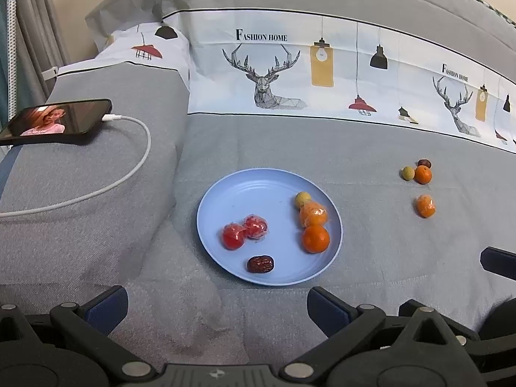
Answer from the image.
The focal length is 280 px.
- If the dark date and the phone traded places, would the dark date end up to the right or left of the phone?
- left
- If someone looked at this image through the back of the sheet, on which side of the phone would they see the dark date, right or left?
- left
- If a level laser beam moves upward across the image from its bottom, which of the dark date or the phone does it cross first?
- the dark date
